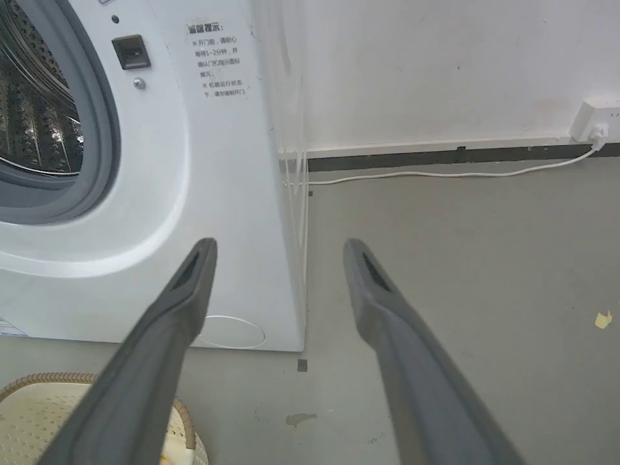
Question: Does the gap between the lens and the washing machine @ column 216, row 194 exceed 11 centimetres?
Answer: yes

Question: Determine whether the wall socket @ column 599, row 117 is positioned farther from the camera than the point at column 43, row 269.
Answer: yes

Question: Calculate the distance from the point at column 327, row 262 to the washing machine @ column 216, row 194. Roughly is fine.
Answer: 43 centimetres

